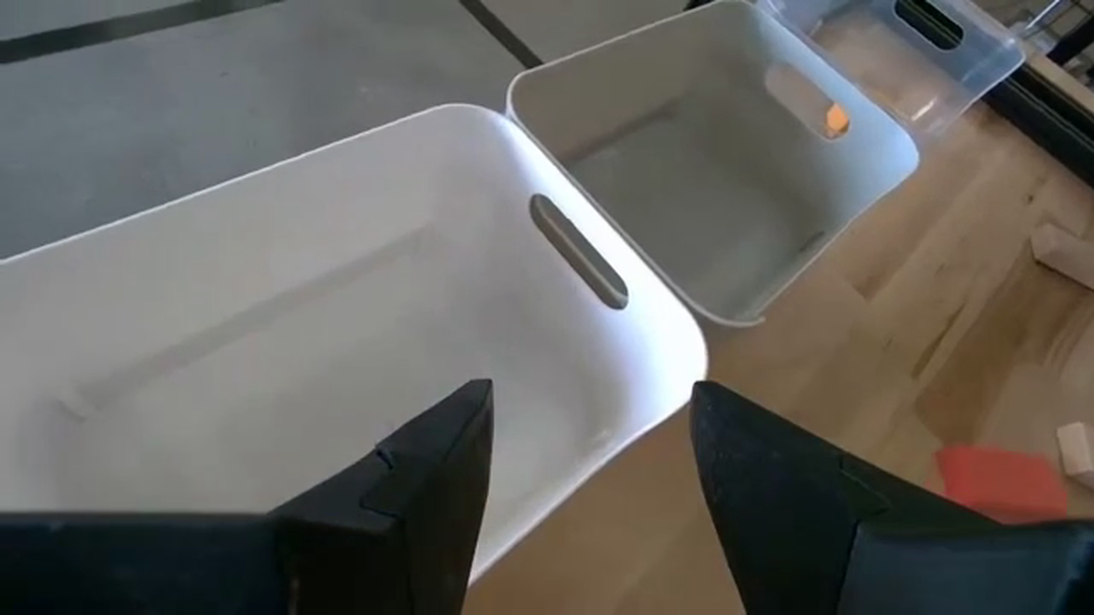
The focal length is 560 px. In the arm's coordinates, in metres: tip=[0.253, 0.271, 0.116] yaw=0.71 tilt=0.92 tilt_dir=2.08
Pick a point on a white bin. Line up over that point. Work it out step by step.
White bin: at (342, 292)
Where the gripper would land: (497, 524)
Offset right in the picture ~ -0.073 m
Offset up in the picture ~ 0.092 m
Picture right, in the arm's axes = (cos(yaw), sin(yaw)) = (cos(0.71), sin(0.71)) = (0.758, 0.652)
Picture up, in the arm's axes = (-sin(yaw), cos(yaw)) = (-0.652, 0.758)
Move = offset right * picture right + offset up * picture up = -0.073 * (0.758, 0.652) + 0.092 * (-0.652, 0.758) = (-0.115, 0.022) m
New position = tip + move = (0.253, 0.271) + (-0.115, 0.022) = (0.138, 0.293) m
Length of the move = sqrt((-0.115)**2 + 0.022**2) = 0.117 m
Lined up before moving (within 0.02 m)? 0.117 >= 0.02, so no
